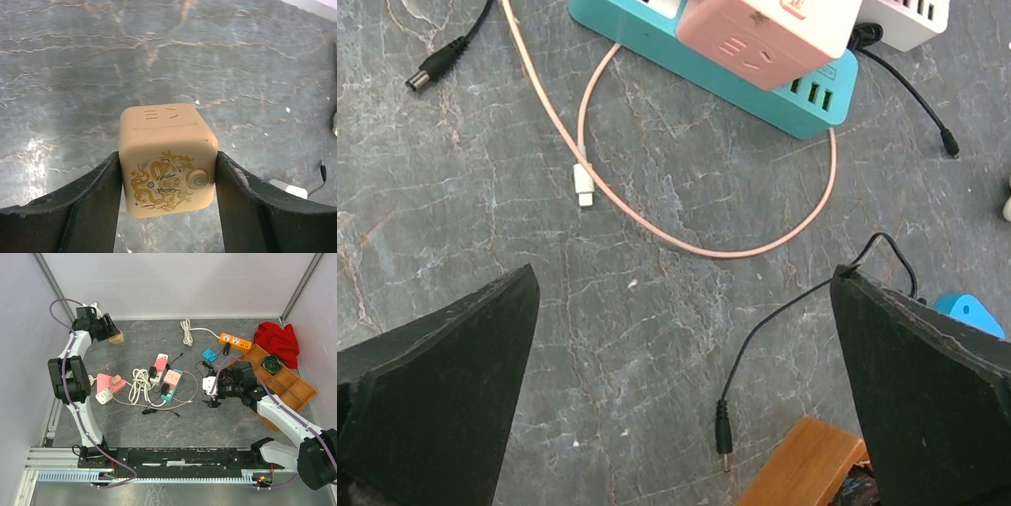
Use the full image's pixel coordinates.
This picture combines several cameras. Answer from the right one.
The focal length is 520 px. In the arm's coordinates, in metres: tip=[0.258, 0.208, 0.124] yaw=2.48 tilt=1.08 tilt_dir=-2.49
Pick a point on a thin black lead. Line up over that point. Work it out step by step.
Thin black lead: pixel (724, 432)
Spot straight below the gripper: (582, 281)
Gap right in the image ≈ 0.076 m
Gap up in the image ≈ -0.078 m
Image right, in the arm's axes = (cos(yaw), sin(yaw)) = (cos(2.48), sin(2.48)) = (-0.789, 0.614)
Image up, in the arm's axes = (-sin(yaw), cos(yaw)) = (-0.614, -0.789)
Move = gap right × image right + gap up × image up = 0.076 × (-0.789, 0.614) + (-0.078) × (-0.614, -0.789) = (-0.012, 0.108) m
Goal = tip + move = (0.258, 0.208) + (-0.012, 0.108) = (0.246, 0.316) m
Length of the move = √((-0.012)² + 0.108²) = 0.109 m
Lined up to begin with (within 0.02 m)? 0.109 ≥ 0.02, so no
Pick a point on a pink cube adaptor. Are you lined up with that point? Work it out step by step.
Pink cube adaptor: pixel (778, 1)
Spot straight below the gripper: (582, 281)
Gap right in the image ≈ 0.051 m
Gap up in the image ≈ 0.109 m
Image right, in the arm's axes = (cos(yaw), sin(yaw)) = (cos(2.48), sin(2.48)) = (-0.789, 0.614)
Image up, in the arm's axes = (-sin(yaw), cos(yaw)) = (-0.614, -0.789)
Move = gap right × image right + gap up × image up = 0.051 × (-0.789, 0.614) + 0.109 × (-0.614, -0.789) = (-0.107, -0.055) m
Goal = tip + move = (0.258, 0.208) + (-0.107, -0.055) = (0.151, 0.153) m
Length of the move = √((-0.107)² + (-0.055)²) = 0.120 m
Lined up (within 0.02 m)? 0.120 ≥ 0.02, so no
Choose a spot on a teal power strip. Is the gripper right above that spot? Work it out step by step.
Teal power strip: pixel (711, 73)
Spot straight below the gripper: (582, 281)
Gap right in the image ≈ 0.057 m
Gap up in the image ≈ 0.107 m
Image right, in the arm's axes = (cos(yaw), sin(yaw)) = (cos(2.48), sin(2.48)) = (-0.789, 0.614)
Image up, in the arm's axes = (-sin(yaw), cos(yaw)) = (-0.614, -0.789)
Move = gap right × image right + gap up × image up = 0.057 × (-0.789, 0.614) + 0.107 × (-0.614, -0.789) = (-0.111, -0.049) m
Goal = tip + move = (0.258, 0.208) + (-0.111, -0.049) = (0.147, 0.159) m
Length of the move = √((-0.111)² + (-0.049)²) = 0.121 m
Lined up (within 0.02 m)? 0.121 ≥ 0.02, so no
